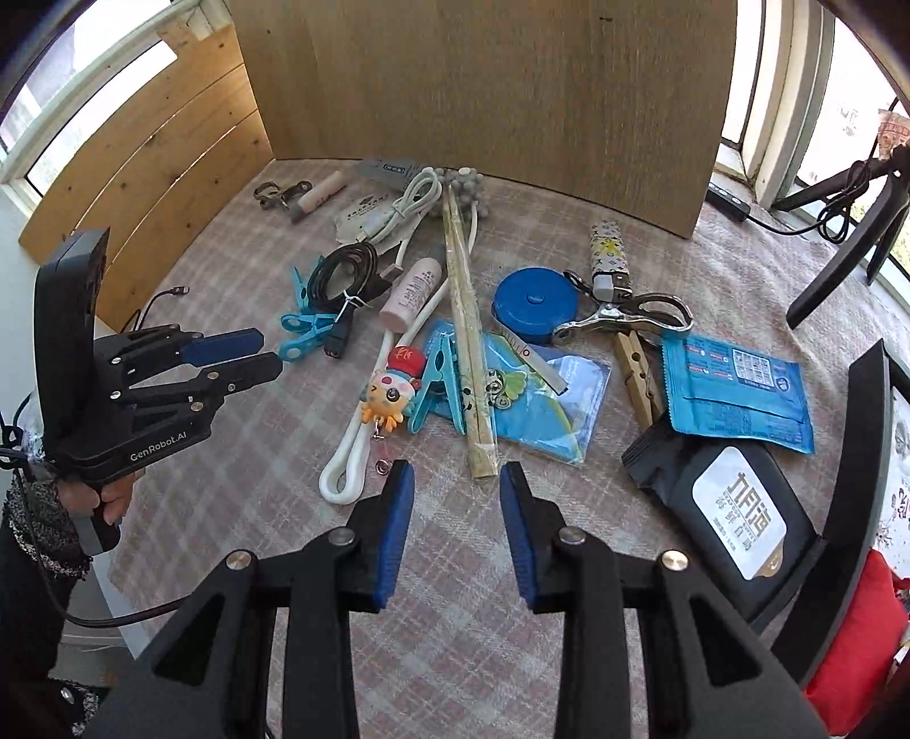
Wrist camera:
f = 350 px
<question>What is the depth value of the blue tape measure in centimetres? Round it. Say it as you would aloud.</question>
<answer>Nineteen centimetres</answer>
<question>Between the black packet at (733, 505) and the blue tape measure at (534, 303), how far is it in centimetres? Round it. Say it as you would aloud.</question>
<answer>Sixteen centimetres</answer>
<question>Length of the straight line joining the white loop strap at (364, 444) and the blue packet at (736, 383) in centimetres? Round it. Say it as you would aloud.</question>
<answer>Twenty-one centimetres</answer>
<question>Could a parallel gripper set to 3.6 centimetres close around the pink tube?</question>
<answer>Yes</answer>
<question>which one is more distant the metal clip or the pink tube</question>
<answer>The pink tube</answer>
